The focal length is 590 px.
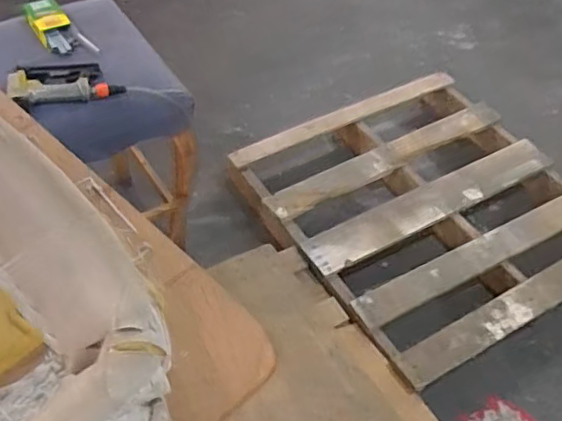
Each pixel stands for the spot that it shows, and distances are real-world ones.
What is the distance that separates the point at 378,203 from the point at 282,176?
35.8cm

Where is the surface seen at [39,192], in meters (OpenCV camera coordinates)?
(-0.242, -0.019, 0.570)

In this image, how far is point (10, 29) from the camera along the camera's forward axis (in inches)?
52.93

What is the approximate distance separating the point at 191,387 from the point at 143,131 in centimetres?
85.5

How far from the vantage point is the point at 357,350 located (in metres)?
1.65

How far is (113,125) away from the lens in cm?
126.1

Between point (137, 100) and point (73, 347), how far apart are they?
858 mm

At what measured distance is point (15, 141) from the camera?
0.59 metres

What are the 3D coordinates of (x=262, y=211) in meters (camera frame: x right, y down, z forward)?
(-0.070, 0.006, 2.029)

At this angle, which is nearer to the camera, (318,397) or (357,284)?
(318,397)

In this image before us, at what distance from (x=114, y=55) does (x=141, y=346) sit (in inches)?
40.20

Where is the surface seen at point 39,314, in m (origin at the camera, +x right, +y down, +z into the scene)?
(-0.236, 0.100, 0.544)

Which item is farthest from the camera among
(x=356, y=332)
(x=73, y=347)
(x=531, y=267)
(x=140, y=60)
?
(x=531, y=267)

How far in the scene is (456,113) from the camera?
2347 millimetres

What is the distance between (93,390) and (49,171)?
0.776 ft

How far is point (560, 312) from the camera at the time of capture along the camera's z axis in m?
1.99

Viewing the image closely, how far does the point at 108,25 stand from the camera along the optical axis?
1.44 meters

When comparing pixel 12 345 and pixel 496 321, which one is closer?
pixel 12 345

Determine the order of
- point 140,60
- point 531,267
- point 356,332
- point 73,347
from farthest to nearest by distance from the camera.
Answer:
1. point 531,267
2. point 356,332
3. point 140,60
4. point 73,347

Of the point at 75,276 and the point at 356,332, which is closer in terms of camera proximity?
the point at 75,276

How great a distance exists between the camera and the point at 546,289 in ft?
6.08

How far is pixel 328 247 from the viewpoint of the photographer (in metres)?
1.87

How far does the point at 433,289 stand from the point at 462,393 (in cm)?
31.8
